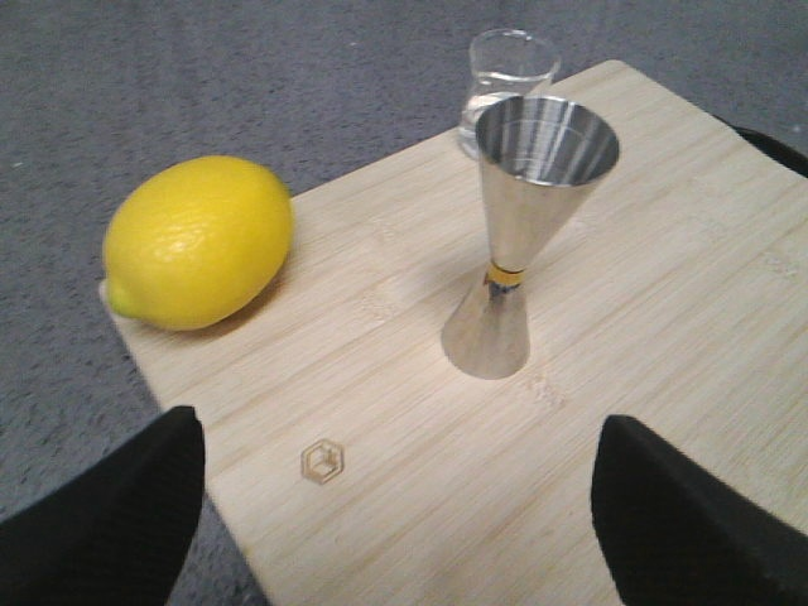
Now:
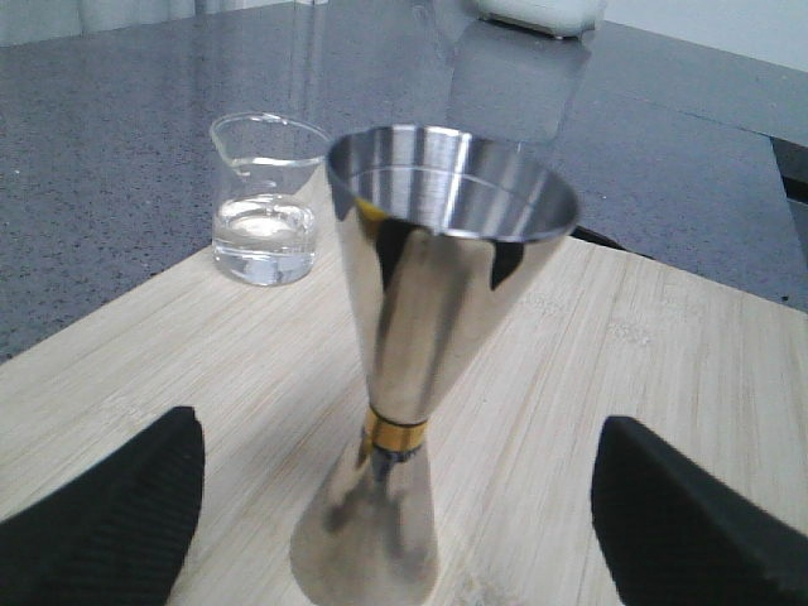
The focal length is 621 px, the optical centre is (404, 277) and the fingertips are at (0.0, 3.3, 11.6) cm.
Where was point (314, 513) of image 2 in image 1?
[459, 310]
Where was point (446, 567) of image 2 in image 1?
[529, 365]
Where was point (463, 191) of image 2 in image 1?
[565, 136]
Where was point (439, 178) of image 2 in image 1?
[551, 128]
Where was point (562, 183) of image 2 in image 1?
[615, 140]
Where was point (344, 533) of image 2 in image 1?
[469, 324]
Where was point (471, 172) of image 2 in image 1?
[570, 125]
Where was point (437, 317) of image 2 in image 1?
[518, 218]
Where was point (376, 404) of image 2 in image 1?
[493, 256]
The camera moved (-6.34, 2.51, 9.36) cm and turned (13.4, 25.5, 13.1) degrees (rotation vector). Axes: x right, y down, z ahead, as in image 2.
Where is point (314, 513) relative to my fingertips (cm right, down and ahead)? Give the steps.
In image 1: (459, 310)
Lens distortion: small
With the camera's turn undone = (459, 310) rotated by (-13.4, -25.5, -13.1) degrees = (195, 487)
Shift in x = 195 - 314 = -119 px
Pixels from centre = 195 - 404 = -209 px
Depth = (focal length · move right - pixels from centre · move ahead) / shift = (621 · (-6.34) - (-209) · 9.36) / (-119) = (-3937.14 - (-1956.24)) / (-119) = -1980.9 / (-119) = 16.6 cm
Right of the camera = (x - centre x) · depth / focal length = (314 - 404) · 16.6 / 621 = -2.4 cm
Down from the camera = (y - centre y) · depth / focal length = (513 - 277) · 16.6 / 621 = 6.3 cm
Offset = (right, down, depth) - fingertips = (-2.4, 6.3, 16.6) - (0.0, 3.3, 11.6) = (-2.4, 3.0, 5.0) cm
Would the fingertips close on that exact spot? no
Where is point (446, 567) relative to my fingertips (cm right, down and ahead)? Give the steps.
In image 1: (529, 365)
Lens distortion: small
With the camera's turn undone = (529, 365) rotated by (-13.4, -25.5, -13.1) degrees = (284, 522)
Shift in x = 284 - 446 = -162 px
Pixels from centre = 284 - 404 = -120 px
Depth = (focal length · move right - pixels from centre · move ahead) / shift = (621 · (-6.34) - (-120) · 9.36) / (-162) = (-3937.14 - (-1123.2)) / (-162) = -2813.94 / (-162) = 17.4 cm
Right of the camera = (x - centre x) · depth / focal length = (446 - 404) · 17.4 / 621 = 1.2 cm
Down from the camera = (y - centre y) · depth / focal length = (567 - 277) · 17.4 / 621 = 8.1 cm
Offset = (right, down, depth) - fingertips = (1.2, 8.1, 17.4) - (0.0, 3.3, 11.6) = (1.2, 4.8, 5.8) cm
Would the fingertips close on that exact spot? no
